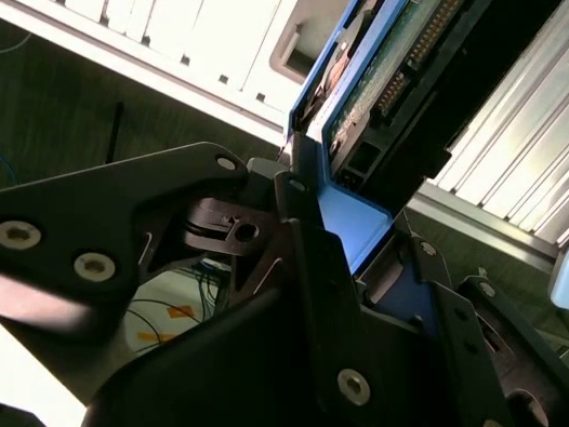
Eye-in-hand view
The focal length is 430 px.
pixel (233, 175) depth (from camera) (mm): 107
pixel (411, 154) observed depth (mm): 119
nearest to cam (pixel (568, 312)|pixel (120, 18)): pixel (120, 18)
